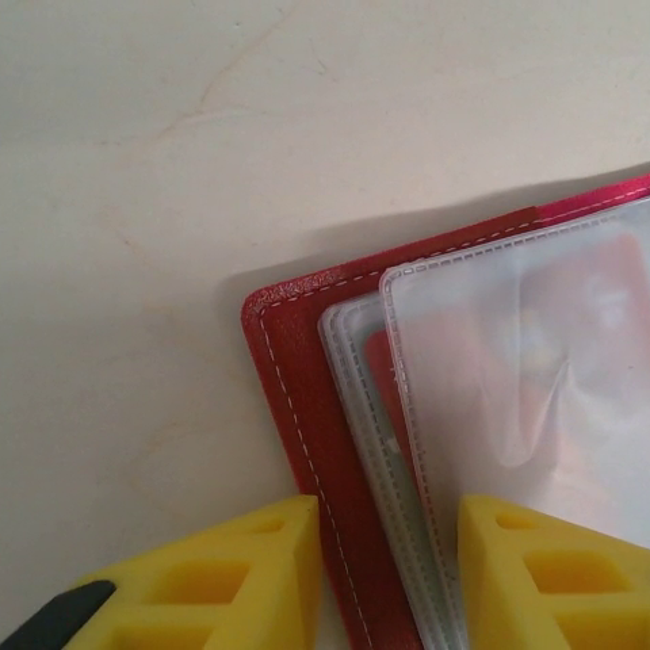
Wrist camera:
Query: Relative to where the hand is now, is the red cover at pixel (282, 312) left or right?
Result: left
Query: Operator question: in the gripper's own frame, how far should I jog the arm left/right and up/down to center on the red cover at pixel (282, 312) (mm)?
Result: 19 left, 33 up
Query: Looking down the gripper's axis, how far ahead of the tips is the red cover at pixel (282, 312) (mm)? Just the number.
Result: 16
